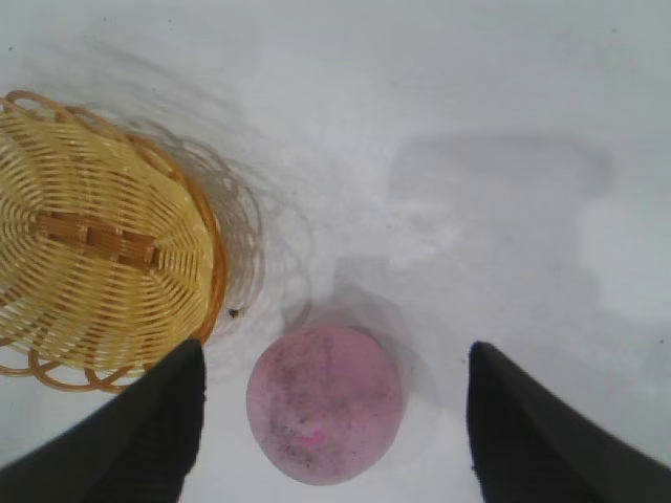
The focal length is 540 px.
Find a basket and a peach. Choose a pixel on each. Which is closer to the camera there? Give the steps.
Basket: at (99, 272), depth: about 26.2 cm
Peach: at (326, 403), depth: about 19.7 cm
Depths: 19.7 < 26.2
Closer to the camera: peach
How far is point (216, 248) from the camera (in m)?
0.219
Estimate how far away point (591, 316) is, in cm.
21.3
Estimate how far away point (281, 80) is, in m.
0.246
